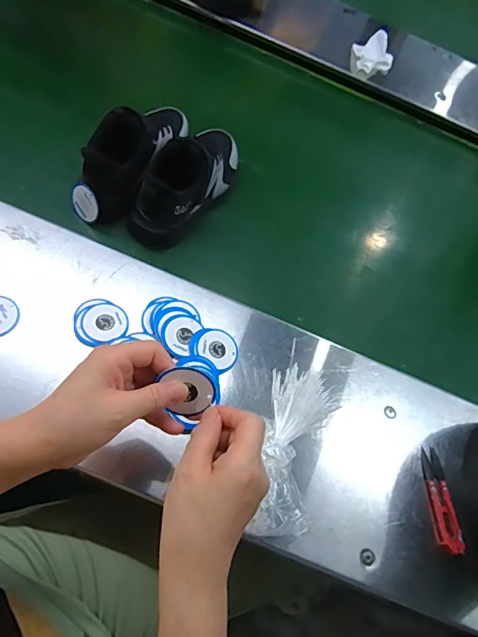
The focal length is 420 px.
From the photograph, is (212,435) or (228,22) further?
(228,22)

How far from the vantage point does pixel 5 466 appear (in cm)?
28.3

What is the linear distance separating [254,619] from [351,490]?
0.533 metres

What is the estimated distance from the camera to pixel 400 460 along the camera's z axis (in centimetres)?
46.0

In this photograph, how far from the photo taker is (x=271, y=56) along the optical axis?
0.796 m

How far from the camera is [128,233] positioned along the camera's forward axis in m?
0.564

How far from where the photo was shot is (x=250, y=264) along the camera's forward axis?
0.579 meters

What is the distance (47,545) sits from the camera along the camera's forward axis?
43.0 cm

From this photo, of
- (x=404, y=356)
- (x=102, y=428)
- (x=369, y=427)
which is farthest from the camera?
(x=404, y=356)

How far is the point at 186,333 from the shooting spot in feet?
1.527

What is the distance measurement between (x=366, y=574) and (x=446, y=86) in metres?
0.915

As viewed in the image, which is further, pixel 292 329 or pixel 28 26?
pixel 28 26

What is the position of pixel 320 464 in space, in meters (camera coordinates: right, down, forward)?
(0.084, 0.150, 0.438)

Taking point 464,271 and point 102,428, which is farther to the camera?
point 464,271

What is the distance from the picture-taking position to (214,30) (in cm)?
77.5

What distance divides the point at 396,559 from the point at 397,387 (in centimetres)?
17.9

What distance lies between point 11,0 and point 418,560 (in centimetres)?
104.3

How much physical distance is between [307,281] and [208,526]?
38.7cm

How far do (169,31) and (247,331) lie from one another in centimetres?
61.9

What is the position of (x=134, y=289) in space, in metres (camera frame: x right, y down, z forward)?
(-0.121, -0.034, 0.490)

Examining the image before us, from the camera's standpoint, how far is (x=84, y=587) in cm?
41.5

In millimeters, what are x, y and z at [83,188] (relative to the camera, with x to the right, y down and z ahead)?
(-190, -159, 520)

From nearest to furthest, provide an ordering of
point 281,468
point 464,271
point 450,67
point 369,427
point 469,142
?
1. point 281,468
2. point 369,427
3. point 464,271
4. point 469,142
5. point 450,67
